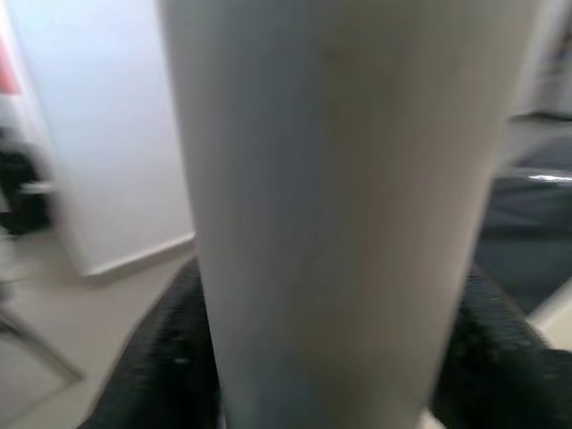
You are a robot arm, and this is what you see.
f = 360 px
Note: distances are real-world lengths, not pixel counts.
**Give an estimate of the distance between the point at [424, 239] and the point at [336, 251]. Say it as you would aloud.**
Fifteen millimetres

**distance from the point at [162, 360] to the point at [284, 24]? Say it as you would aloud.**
Fifty-three millimetres

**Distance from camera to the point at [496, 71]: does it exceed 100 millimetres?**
No

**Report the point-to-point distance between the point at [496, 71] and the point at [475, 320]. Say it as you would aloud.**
Forty millimetres

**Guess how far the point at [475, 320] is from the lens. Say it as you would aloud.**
Sixty millimetres

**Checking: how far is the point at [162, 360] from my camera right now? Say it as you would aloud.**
Fifty-seven millimetres

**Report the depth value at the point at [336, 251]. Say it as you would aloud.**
Sixty millimetres

